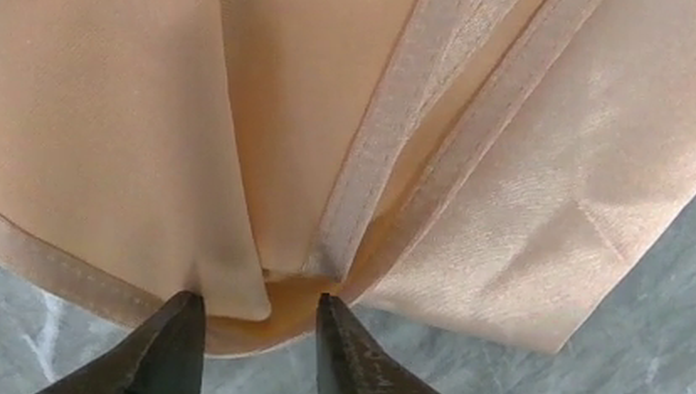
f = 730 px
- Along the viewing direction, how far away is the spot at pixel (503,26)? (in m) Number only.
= 0.146
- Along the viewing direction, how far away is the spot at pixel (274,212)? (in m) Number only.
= 0.146
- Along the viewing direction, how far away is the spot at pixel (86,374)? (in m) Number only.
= 0.095
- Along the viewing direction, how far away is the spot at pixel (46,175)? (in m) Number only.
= 0.129
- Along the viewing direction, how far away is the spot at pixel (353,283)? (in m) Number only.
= 0.159
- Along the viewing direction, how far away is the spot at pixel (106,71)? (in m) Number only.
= 0.123
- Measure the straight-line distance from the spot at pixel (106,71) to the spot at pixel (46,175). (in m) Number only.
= 0.023
